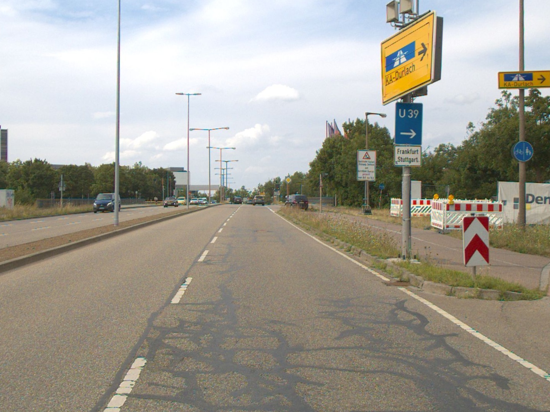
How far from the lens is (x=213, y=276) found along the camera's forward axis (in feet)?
39.7

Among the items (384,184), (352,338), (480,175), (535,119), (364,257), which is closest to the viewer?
(352,338)

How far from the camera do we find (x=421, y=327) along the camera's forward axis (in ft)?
26.8

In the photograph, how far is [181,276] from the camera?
12.1 meters

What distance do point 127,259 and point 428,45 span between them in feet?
25.8

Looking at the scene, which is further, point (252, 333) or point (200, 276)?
point (200, 276)

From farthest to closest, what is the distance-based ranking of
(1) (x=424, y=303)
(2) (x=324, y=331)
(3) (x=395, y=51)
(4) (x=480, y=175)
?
(4) (x=480, y=175)
(3) (x=395, y=51)
(1) (x=424, y=303)
(2) (x=324, y=331)

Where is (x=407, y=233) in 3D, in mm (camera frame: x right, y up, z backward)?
(4670, -929, -23902)

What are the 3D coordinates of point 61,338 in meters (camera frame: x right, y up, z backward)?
(-2.21, -1.31, -6.88)

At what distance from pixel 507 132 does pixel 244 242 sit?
4002 centimetres

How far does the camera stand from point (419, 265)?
1250 cm

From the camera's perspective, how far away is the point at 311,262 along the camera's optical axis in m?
15.1

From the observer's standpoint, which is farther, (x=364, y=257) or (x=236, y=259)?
(x=364, y=257)

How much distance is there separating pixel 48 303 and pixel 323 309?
3.72 metres

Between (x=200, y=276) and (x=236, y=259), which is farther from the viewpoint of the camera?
(x=236, y=259)

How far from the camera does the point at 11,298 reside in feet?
30.9

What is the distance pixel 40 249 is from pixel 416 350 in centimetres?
1130

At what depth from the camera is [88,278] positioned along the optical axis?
11.6m

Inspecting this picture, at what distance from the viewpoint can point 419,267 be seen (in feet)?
40.8

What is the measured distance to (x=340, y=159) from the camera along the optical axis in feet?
248

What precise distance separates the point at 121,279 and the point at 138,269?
56.7 inches

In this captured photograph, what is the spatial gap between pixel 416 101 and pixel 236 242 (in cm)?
831

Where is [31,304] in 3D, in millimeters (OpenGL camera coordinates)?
(-3242, -1258, -8827)
